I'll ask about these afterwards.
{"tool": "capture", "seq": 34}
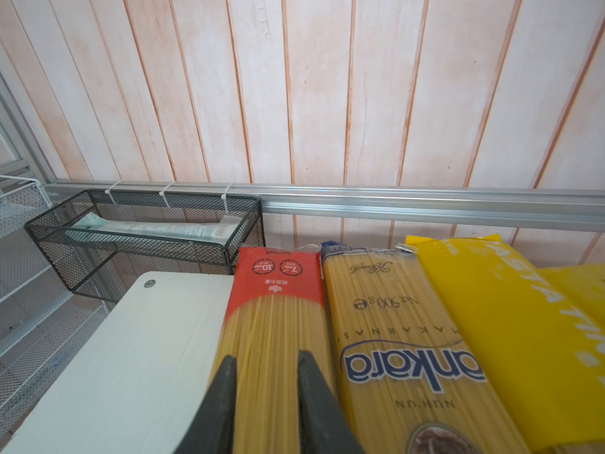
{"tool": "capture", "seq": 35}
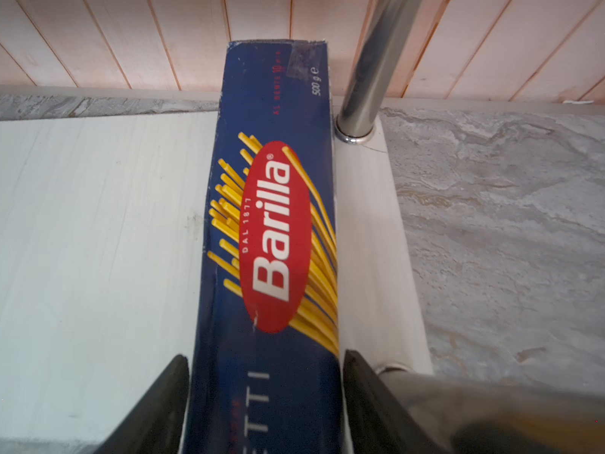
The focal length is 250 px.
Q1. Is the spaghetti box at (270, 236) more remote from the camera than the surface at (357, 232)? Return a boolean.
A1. False

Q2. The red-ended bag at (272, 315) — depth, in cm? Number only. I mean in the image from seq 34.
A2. 18.8

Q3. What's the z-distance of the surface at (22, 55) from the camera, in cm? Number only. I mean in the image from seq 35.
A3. 26.2

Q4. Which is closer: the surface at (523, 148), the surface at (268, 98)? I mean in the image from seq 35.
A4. surface at (268, 98)

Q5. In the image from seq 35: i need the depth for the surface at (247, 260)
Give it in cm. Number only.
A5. 10.8

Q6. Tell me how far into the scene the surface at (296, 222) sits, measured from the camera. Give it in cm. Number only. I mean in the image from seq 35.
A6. 11.4

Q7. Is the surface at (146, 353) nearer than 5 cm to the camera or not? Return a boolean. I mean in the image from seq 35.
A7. False

